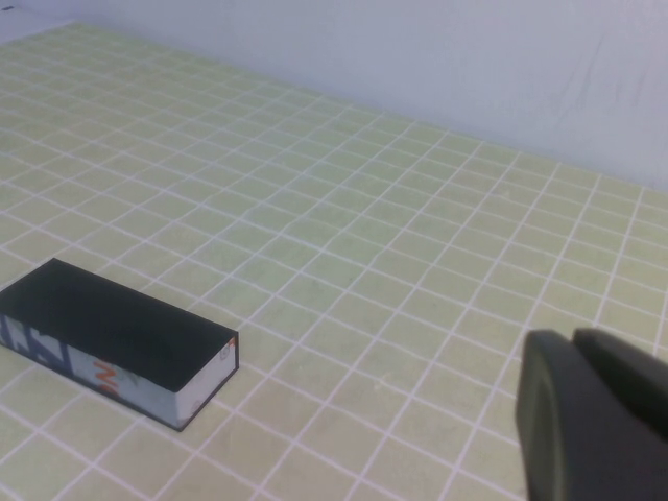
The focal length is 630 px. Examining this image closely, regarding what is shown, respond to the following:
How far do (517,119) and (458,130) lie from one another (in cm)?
7.8

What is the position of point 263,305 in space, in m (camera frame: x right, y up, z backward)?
(-0.060, -0.036, -0.554)

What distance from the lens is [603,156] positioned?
766mm

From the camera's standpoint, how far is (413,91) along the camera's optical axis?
837 mm

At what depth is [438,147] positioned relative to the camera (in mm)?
842

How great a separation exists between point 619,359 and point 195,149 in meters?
0.75

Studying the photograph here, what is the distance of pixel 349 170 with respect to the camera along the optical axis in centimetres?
77.7

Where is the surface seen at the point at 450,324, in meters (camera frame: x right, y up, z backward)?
(0.101, -0.051, -0.543)

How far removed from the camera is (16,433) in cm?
42.1

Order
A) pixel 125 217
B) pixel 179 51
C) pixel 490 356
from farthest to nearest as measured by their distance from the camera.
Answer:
1. pixel 179 51
2. pixel 125 217
3. pixel 490 356

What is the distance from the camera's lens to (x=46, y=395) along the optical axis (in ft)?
1.48

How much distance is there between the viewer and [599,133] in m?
0.75

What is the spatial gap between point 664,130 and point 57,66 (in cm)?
86.7

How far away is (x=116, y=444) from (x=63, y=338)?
7.9 centimetres

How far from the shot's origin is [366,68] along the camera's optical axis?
0.85 meters

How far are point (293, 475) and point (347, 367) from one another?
0.10 meters

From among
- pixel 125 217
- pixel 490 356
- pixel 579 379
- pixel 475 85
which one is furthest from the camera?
pixel 475 85

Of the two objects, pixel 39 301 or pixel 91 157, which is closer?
pixel 39 301

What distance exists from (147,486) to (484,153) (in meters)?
0.60

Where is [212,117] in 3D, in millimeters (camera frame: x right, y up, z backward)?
(-167, 205, -887)

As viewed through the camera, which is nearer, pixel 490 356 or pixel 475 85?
pixel 490 356

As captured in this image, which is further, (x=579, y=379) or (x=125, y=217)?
(x=125, y=217)

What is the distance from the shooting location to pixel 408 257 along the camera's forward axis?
0.62m
